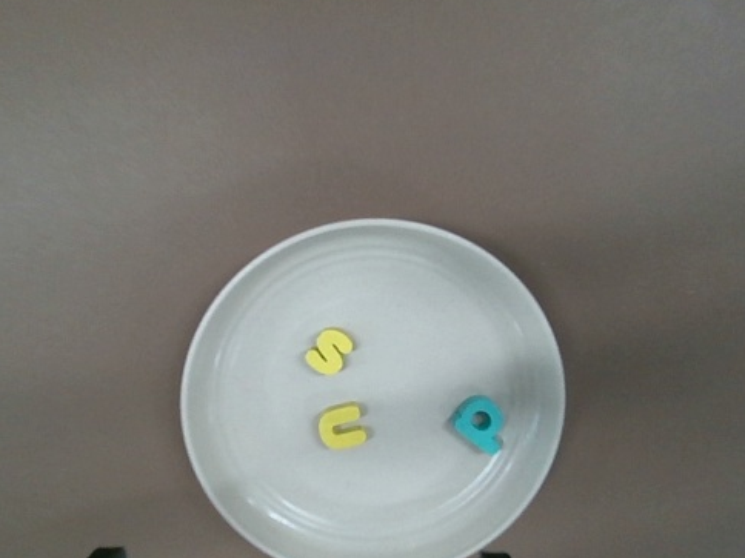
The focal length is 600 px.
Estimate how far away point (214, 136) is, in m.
0.298
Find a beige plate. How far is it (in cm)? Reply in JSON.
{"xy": [390, 285], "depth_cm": 30.8}
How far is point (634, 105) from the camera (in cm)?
29.3
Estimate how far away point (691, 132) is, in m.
0.296
